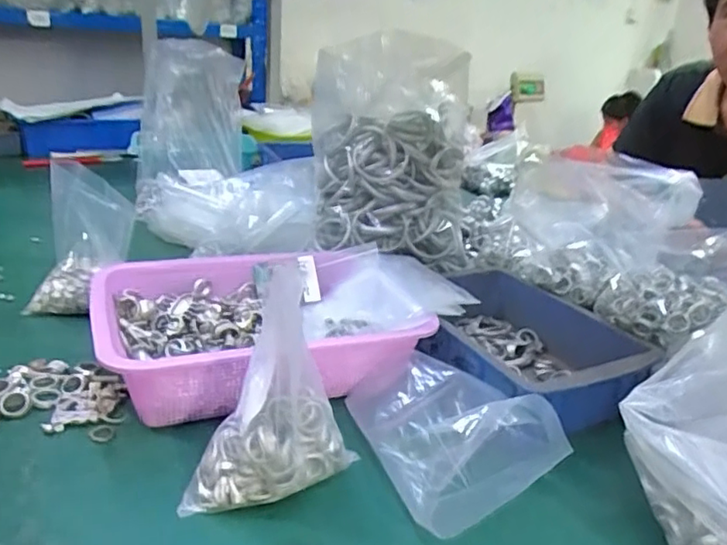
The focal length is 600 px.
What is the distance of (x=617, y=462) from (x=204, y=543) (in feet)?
1.13

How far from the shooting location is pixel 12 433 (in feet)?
1.58

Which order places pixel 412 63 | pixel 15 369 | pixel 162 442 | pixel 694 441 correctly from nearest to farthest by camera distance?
pixel 694 441 < pixel 162 442 < pixel 15 369 < pixel 412 63

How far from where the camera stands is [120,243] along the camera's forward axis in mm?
670

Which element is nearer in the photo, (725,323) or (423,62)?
(725,323)

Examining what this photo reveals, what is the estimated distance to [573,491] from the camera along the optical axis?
0.48m

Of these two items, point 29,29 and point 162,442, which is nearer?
point 162,442

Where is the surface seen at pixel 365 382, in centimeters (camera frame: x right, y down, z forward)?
(0.2, 10.3, 55.6)

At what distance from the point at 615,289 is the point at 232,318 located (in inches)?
15.98

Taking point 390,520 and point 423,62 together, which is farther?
point 423,62

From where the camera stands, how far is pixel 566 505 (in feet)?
1.55

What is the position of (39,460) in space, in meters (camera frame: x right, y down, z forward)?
(-0.247, 0.143, 0.453)

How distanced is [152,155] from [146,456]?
2.717 feet

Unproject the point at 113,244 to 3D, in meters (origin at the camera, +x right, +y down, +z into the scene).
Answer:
(-0.281, -0.032, 0.671)

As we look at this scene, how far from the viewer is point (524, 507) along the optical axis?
0.47 metres

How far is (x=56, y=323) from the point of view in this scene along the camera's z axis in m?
0.67

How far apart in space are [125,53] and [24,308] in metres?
1.61

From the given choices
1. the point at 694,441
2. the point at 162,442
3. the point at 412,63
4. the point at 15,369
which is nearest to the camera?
the point at 694,441

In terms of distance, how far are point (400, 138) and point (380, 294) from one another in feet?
0.71

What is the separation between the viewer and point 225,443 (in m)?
0.42

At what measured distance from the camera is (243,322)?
621mm

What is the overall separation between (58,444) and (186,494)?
124mm

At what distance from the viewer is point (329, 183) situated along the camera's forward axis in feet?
2.56
